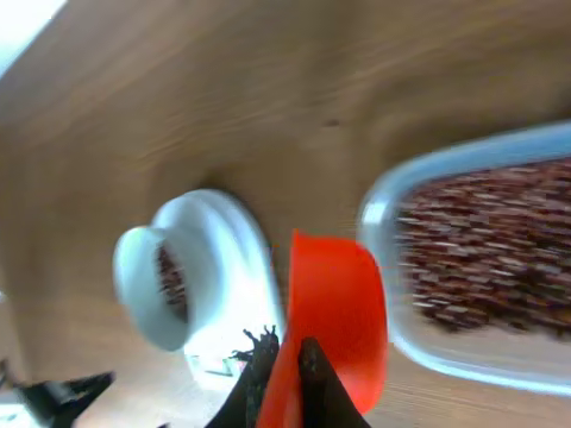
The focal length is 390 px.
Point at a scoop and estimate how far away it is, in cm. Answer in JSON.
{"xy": [337, 304], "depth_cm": 11.1}
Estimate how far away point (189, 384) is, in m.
0.504
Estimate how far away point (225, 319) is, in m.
0.371
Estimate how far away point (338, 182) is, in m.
0.314
